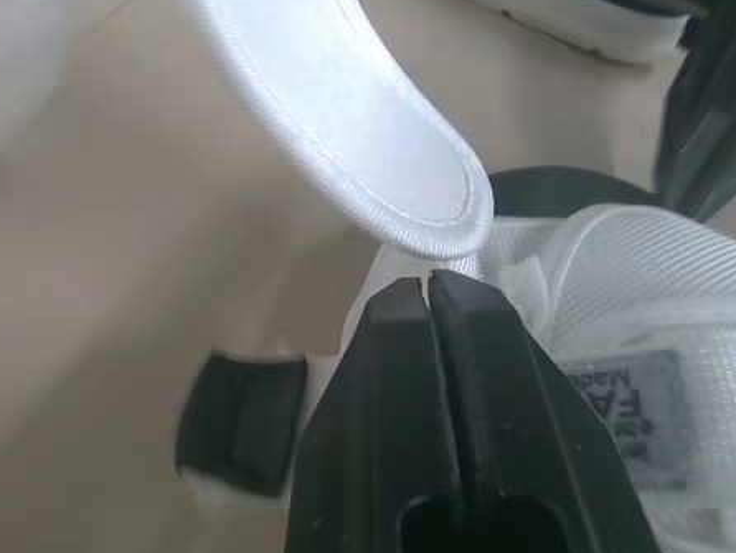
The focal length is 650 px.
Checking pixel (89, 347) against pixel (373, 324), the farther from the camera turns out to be pixel (89, 347).
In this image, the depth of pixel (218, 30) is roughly 0.077 m.
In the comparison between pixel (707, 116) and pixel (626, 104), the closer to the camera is pixel (707, 116).
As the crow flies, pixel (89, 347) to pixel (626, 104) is 0.244 m.
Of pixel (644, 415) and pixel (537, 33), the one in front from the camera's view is pixel (644, 415).
